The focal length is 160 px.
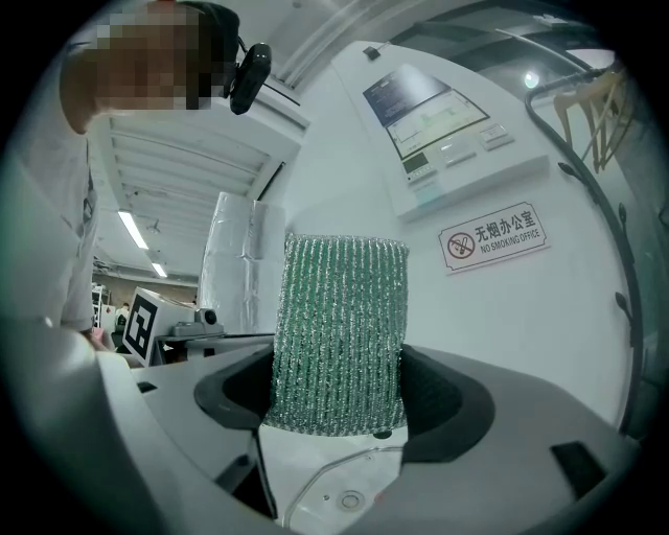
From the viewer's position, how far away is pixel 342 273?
105mm

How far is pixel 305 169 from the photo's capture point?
0.953 meters

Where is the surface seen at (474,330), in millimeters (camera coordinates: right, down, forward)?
(300, 137, 265)

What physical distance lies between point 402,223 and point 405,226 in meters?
0.013

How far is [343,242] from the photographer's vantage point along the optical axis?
0.359 feet

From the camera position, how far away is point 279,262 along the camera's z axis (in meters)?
0.739

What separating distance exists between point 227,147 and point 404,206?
5.966 feet

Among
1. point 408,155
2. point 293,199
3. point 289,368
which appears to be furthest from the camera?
point 293,199

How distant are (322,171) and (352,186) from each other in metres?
0.307

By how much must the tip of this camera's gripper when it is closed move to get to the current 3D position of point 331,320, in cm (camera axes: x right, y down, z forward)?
(0.4, -1.9, -0.7)

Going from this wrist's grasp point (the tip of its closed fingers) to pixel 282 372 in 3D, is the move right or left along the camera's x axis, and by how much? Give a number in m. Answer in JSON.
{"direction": "left", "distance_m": 0.028}

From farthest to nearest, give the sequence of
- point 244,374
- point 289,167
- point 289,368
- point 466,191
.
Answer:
point 289,167 → point 466,191 → point 289,368 → point 244,374

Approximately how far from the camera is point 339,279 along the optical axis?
0.343 ft

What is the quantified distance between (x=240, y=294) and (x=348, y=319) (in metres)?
0.620

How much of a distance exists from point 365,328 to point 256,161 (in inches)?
77.68

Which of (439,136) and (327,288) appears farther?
(439,136)

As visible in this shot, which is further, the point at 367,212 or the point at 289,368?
the point at 367,212

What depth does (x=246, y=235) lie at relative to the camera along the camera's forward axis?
661 mm

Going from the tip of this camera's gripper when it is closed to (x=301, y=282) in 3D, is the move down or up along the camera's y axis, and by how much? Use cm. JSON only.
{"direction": "up", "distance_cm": 4.3}

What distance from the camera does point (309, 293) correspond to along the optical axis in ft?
0.334

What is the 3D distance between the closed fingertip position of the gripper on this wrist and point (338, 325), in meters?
0.019

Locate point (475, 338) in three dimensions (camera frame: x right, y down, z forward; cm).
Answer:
(30.1, 15.2, 25.9)

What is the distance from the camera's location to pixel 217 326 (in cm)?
15.6

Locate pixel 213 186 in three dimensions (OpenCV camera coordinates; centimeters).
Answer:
(-152.6, -101.5, 154.2)

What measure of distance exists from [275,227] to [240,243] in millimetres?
209

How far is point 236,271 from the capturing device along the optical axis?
1.939 feet

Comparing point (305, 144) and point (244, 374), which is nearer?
point (244, 374)
